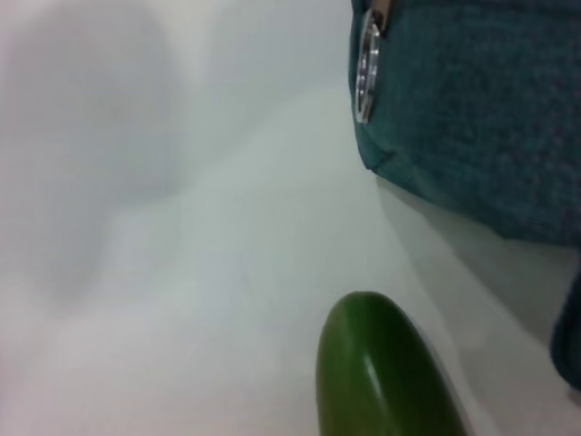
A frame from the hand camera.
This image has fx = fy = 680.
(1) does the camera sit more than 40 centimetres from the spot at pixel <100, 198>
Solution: no
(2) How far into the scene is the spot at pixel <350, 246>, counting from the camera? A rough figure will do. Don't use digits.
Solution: twenty-nine centimetres
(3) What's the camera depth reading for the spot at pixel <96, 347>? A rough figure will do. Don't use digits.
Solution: twenty-eight centimetres
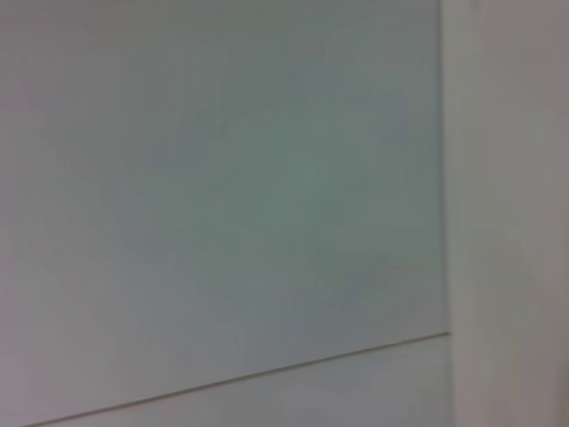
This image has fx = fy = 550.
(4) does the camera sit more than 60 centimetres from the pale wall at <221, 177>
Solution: no
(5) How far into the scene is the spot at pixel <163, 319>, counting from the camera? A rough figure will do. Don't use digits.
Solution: forty-five centimetres
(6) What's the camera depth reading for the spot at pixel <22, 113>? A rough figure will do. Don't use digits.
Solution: thirty-seven centimetres
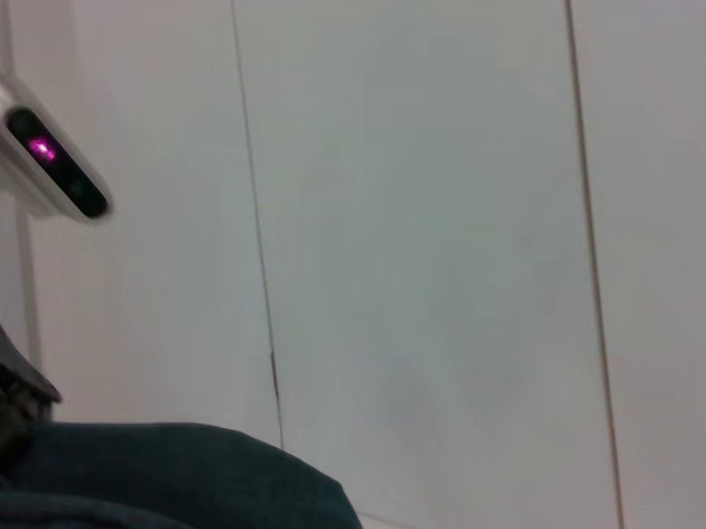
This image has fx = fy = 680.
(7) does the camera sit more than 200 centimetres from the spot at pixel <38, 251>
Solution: no
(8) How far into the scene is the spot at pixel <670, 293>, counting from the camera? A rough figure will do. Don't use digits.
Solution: forty-one centimetres
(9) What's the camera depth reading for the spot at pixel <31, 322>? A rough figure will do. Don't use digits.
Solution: one hundred twenty-seven centimetres
